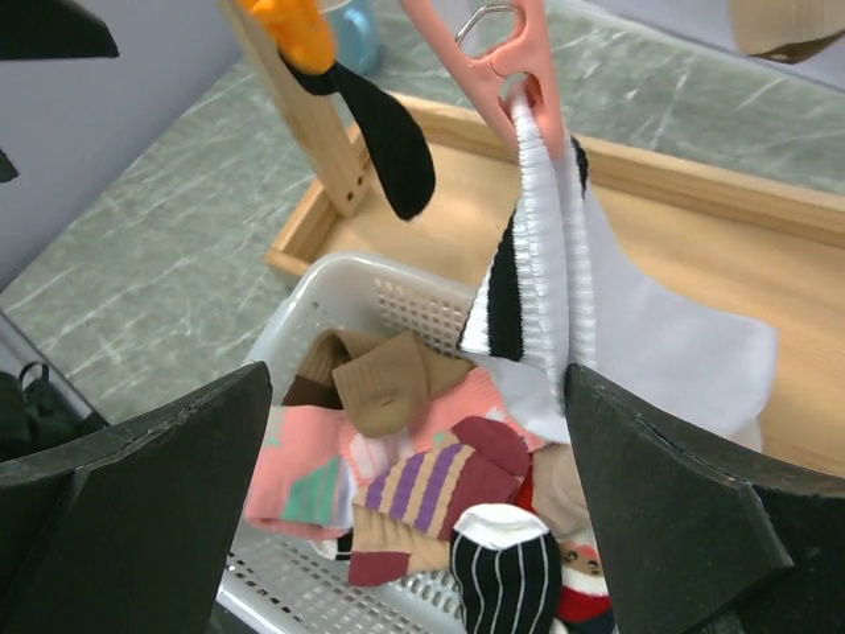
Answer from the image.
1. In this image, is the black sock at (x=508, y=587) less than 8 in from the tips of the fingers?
No.
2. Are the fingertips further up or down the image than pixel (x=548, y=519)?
Up.
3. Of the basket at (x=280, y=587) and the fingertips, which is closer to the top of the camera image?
The fingertips.
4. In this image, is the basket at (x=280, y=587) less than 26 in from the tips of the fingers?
Yes.
